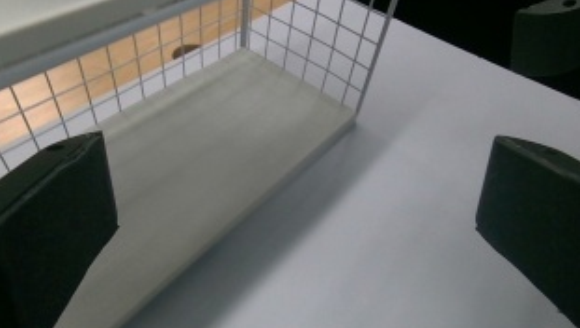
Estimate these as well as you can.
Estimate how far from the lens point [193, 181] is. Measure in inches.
Approx. 12.4 inches
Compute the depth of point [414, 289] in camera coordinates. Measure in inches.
Approx. 11.8 inches
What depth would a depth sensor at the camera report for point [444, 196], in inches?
Approx. 14.3 inches
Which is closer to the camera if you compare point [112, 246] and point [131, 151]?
Point [112, 246]
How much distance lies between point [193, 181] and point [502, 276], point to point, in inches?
Approx. 9.8 inches
